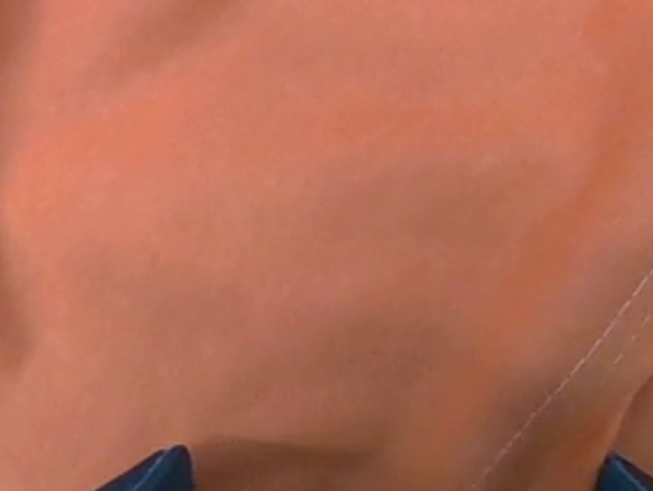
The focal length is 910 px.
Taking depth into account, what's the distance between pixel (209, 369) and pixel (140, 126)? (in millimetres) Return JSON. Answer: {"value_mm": 40}
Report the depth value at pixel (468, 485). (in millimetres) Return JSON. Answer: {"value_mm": 140}
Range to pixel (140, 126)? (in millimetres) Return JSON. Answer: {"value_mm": 149}
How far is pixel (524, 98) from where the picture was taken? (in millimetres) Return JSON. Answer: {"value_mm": 138}
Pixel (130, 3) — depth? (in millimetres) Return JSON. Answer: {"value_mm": 145}
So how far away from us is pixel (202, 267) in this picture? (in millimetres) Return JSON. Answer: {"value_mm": 145}
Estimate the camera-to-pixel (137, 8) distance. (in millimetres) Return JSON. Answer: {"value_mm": 145}
